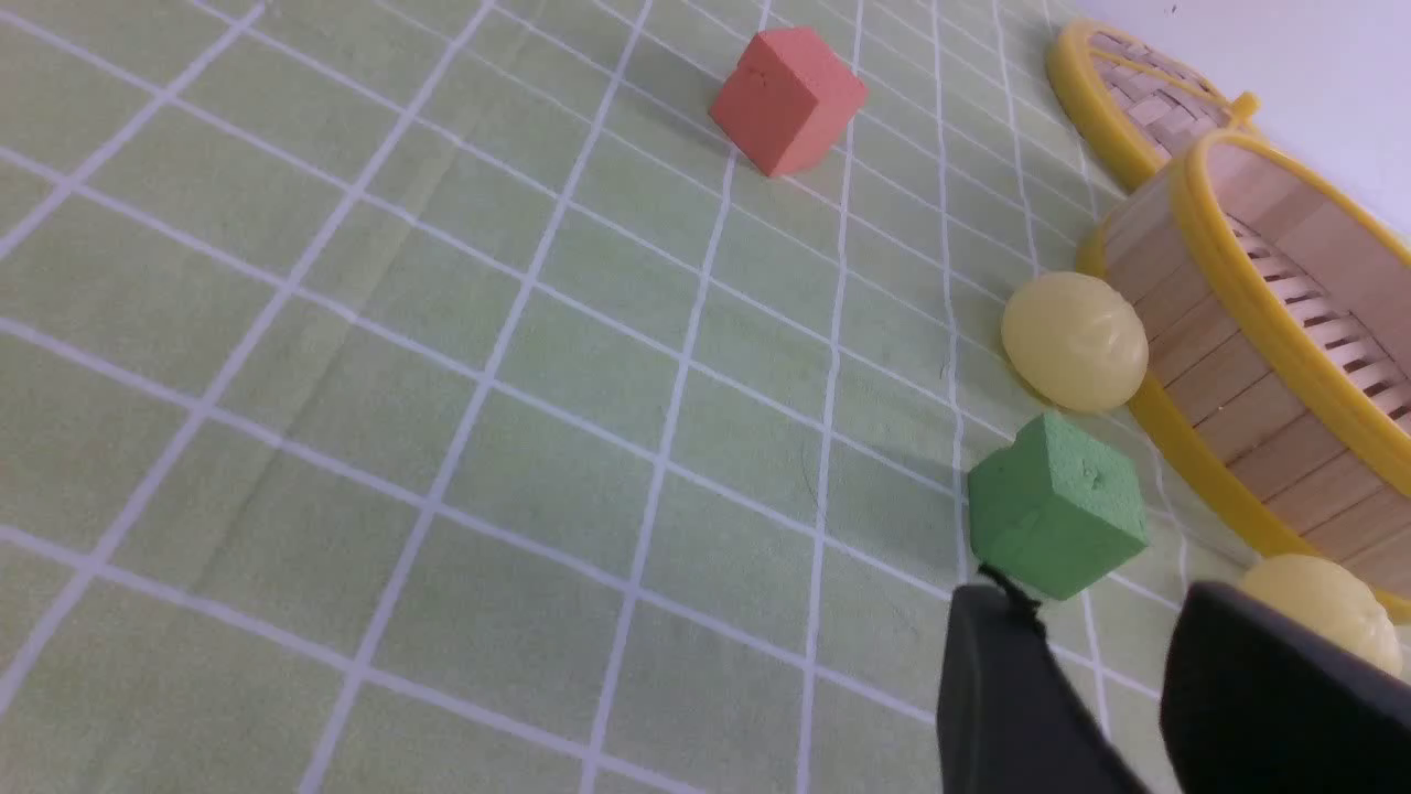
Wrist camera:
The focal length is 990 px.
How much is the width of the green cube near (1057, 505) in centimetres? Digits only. 5
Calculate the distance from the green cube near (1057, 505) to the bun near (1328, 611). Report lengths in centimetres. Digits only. 11
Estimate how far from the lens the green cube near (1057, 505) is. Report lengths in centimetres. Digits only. 27
